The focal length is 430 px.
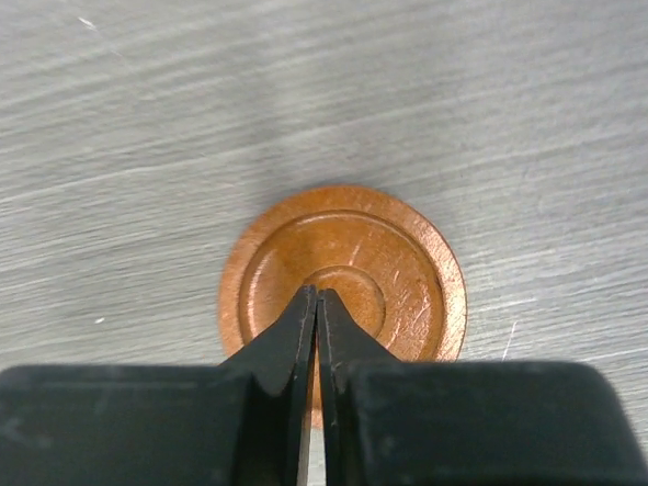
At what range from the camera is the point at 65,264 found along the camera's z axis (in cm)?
20.4

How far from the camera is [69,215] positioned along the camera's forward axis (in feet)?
0.67

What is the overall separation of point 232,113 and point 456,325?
0.450 ft

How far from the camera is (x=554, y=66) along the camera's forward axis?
0.19 m

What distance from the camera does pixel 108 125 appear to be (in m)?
0.20

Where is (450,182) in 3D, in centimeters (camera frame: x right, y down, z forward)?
(5.6, -2.7, 19.3)

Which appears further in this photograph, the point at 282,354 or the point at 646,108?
the point at 646,108

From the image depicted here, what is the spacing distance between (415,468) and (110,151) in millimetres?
206

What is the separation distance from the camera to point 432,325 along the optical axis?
0.19 metres

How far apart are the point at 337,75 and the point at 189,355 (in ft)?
0.48

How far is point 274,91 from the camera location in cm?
19.4

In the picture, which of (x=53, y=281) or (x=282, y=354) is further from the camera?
(x=53, y=281)

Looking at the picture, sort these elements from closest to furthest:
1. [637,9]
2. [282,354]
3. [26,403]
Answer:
1. [26,403]
2. [282,354]
3. [637,9]

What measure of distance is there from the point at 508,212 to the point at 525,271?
28 millimetres

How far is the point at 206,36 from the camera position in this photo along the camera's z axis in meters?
0.19

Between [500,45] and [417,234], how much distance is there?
0.297ft

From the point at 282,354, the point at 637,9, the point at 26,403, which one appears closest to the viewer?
the point at 26,403

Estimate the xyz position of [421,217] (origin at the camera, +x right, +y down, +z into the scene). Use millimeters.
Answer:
(42, -11, 184)

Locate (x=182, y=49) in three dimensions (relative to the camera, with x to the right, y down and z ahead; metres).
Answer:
(-0.064, -0.088, 0.195)

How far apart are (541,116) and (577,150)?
0.02m

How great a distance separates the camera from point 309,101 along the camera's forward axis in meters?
0.19

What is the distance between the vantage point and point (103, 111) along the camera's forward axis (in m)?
0.20

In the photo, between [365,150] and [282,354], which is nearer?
[282,354]
